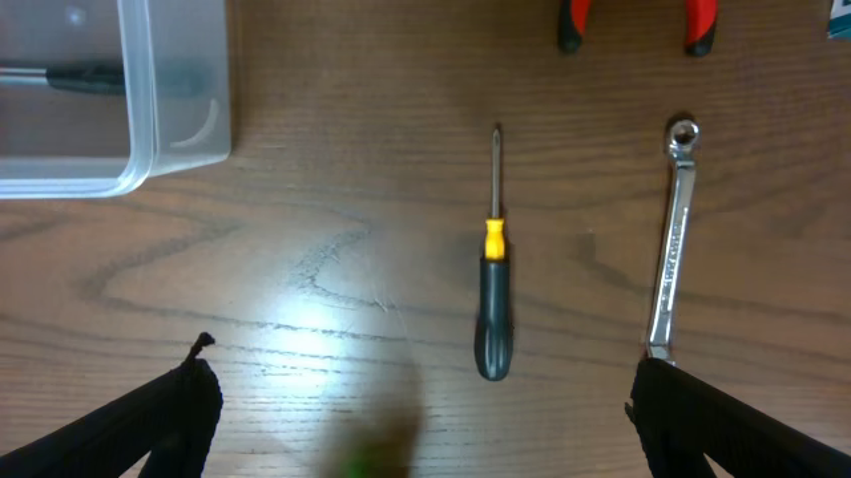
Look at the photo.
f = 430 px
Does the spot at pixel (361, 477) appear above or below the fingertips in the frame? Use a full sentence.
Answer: The spot at pixel (361, 477) appears below the fingertips in the frame.
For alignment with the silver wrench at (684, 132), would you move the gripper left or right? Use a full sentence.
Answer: With the gripper as reference, the silver wrench at (684, 132) sits to the right.
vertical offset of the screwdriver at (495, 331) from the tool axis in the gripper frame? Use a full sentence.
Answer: The gripper's vertical error to the screwdriver at (495, 331), expressed in its own frame, is 8.3 cm down.
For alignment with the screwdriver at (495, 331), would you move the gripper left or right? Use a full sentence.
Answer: With the gripper as reference, the screwdriver at (495, 331) sits to the right.
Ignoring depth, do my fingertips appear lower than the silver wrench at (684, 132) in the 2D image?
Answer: Yes.
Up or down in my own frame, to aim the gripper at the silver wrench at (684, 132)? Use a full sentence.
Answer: In the gripper frame, pointing straight at the silver wrench at (684, 132) requires the gripper to move up.
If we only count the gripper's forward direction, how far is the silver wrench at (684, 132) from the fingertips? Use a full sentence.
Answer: Measured along the approach axis, the fingertips are short of the silver wrench at (684, 132) by 17.7 cm.
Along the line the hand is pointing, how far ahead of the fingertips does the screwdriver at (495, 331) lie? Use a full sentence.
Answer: For the fingertips to be even with the screwdriver at (495, 331), the arm must advance 13.5 cm.
